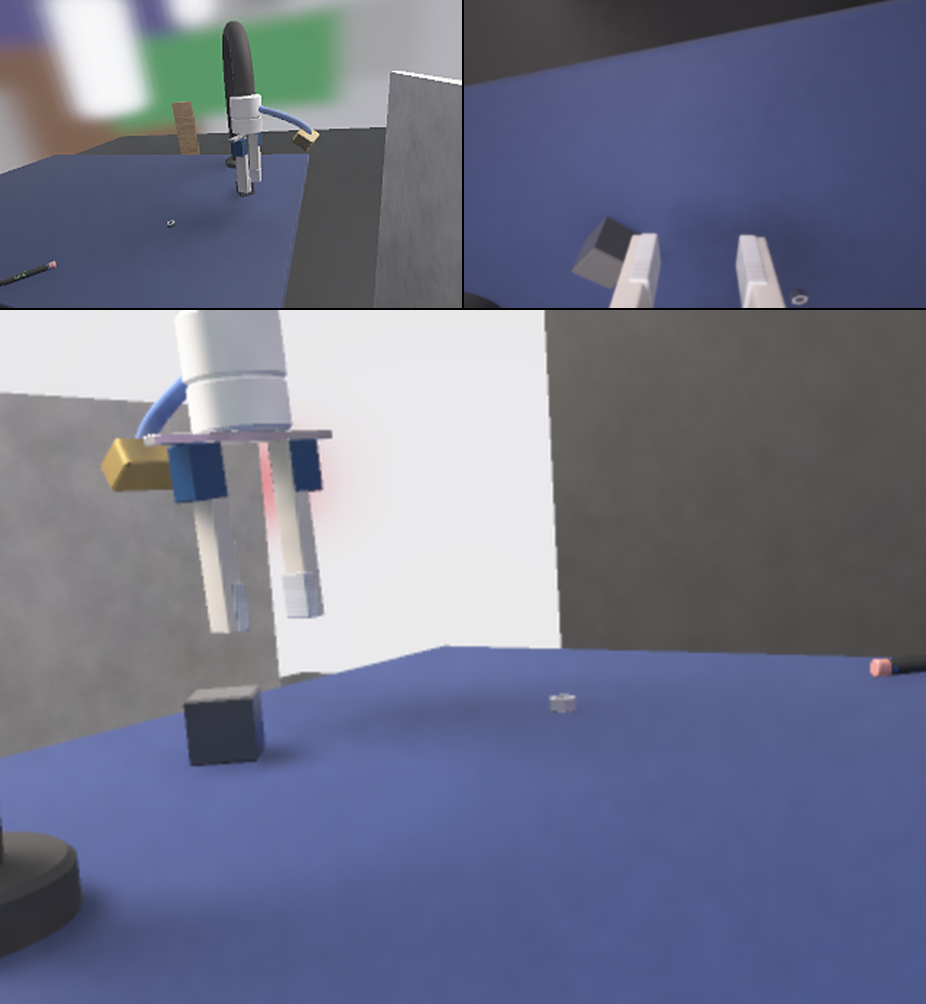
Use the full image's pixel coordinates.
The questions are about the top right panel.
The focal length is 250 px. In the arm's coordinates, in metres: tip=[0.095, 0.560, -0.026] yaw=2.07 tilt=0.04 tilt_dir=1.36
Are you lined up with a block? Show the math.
Block: pixel (604, 253)
Going straight down, the gripper lands at: (696, 185)
Error right in the picture ≈ -0.072 m
Error up in the picture ≈ -0.037 m
Picture right, in the arm's axes = (cos(yaw), sin(yaw)) = (cos(2.07), sin(2.07)) = (-0.479, 0.878)
Picture up, in the arm's axes = (-sin(yaw), cos(yaw)) = (-0.878, -0.479)
Move = error right * picture right + error up * picture up = -0.072 * (-0.479, 0.878) + (-0.037) * (-0.878, -0.479) = (0.067, -0.045) m
Target = tip + move = (0.095, 0.560) + (0.067, -0.045) = (0.162, 0.515) m
Length of the move = sqrt(0.067^2 + (-0.045)^2) = 0.081 m
Lined up (within 0.02 m)? 0.081 >= 0.02, so no
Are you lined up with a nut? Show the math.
Nut: pixel (798, 296)
Going straight down, the gripper lands at: (696, 185)
Error right in the picture ≈ 0.112 m
Error up in the picture ≈ -0.143 m
Picture right, in the arm's axes = (cos(yaw), sin(yaw)) = (cos(2.07), sin(2.07)) = (-0.479, 0.878)
Picture up, in the arm's axes = (-sin(yaw), cos(yaw)) = (-0.878, -0.479)
Move = error right * picture right + error up * picture up = 0.112 * (-0.479, 0.878) + (-0.143) * (-0.878, -0.479) = (0.072, 0.167) m
Target = tip + move = (0.095, 0.560) + (0.072, 0.167) = (0.167, 0.727) m
Length of the move = sqrt(0.072^2 + 0.167^2) = 0.182 m
Lined up (within 0.02 m)? 0.182 >= 0.02, so no
